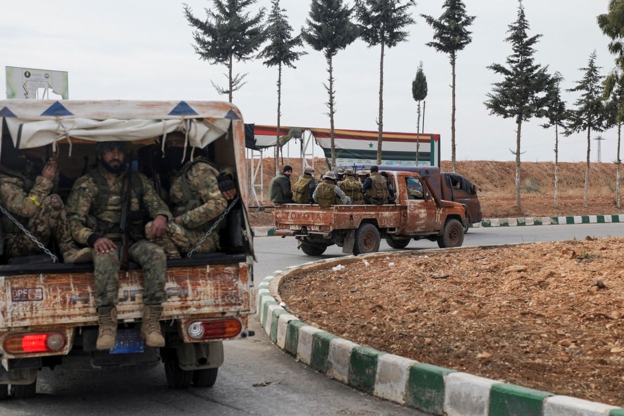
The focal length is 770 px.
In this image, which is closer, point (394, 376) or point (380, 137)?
point (394, 376)

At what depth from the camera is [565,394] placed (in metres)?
5.01

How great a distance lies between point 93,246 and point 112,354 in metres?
0.78

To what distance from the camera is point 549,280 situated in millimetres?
9126

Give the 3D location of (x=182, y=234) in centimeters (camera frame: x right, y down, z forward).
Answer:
(-97, 20, 578)

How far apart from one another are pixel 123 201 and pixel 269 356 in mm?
2296

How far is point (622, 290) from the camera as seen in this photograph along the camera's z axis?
819 centimetres

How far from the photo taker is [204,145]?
5.84m

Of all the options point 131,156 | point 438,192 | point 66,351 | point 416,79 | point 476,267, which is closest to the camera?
point 66,351

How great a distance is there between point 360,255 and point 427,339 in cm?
722

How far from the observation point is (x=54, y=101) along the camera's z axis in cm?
540

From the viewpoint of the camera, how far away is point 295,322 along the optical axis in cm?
740

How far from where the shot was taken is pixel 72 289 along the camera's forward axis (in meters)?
5.22

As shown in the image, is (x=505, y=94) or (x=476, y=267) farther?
(x=505, y=94)

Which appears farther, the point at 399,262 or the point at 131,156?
the point at 399,262

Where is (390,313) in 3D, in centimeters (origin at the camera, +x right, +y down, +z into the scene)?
(82, 110, 795)

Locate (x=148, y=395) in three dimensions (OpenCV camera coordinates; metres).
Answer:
(-1.27, 1.46, 5.96)

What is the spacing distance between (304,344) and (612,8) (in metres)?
8.67

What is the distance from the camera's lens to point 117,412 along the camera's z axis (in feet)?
17.8

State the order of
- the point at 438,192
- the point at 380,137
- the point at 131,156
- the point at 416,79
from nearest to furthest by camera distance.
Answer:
the point at 131,156, the point at 438,192, the point at 380,137, the point at 416,79

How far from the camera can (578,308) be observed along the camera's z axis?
24.5ft

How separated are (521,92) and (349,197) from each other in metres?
19.4

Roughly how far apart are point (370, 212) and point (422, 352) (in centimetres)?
971
